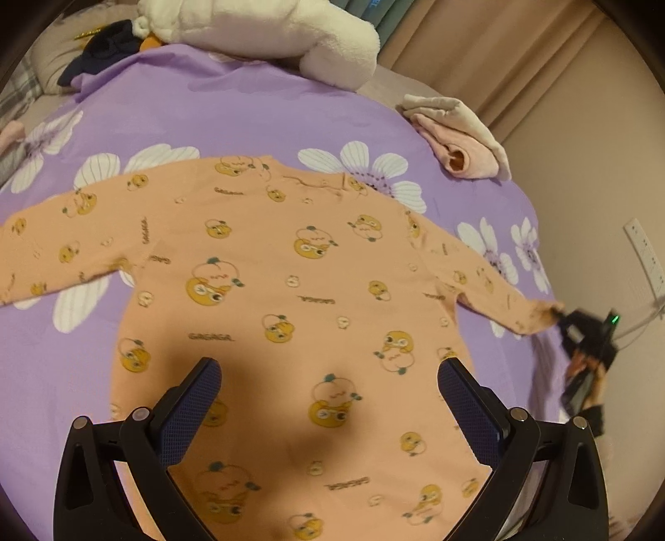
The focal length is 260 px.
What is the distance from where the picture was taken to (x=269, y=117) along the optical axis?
34.3 centimetres

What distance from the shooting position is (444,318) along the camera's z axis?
0.931ft

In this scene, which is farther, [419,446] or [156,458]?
[419,446]

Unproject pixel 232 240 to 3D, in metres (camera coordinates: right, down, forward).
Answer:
(-0.089, -0.041, 0.217)

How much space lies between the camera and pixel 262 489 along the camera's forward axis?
130mm

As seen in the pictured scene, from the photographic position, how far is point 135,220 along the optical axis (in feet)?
0.612

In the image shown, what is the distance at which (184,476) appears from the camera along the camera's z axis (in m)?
0.112

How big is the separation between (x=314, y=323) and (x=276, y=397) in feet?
0.235

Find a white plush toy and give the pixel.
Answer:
[266, 29]

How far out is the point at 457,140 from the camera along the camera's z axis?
42.8 centimetres

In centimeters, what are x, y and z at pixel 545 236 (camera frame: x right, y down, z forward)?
(101.3, -23.6, 88.5)

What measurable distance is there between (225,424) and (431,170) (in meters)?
0.518

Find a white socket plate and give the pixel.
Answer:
[646, 254]

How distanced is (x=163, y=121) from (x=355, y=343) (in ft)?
1.306

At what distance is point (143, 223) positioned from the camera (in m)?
0.188

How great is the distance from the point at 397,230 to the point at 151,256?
290 millimetres

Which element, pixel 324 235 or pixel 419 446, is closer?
pixel 419 446

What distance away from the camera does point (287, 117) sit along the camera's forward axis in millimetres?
357

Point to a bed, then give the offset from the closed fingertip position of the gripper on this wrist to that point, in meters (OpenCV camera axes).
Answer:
[258, 121], offset (-0.114, -0.294, 0.203)

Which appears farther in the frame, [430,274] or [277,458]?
[430,274]
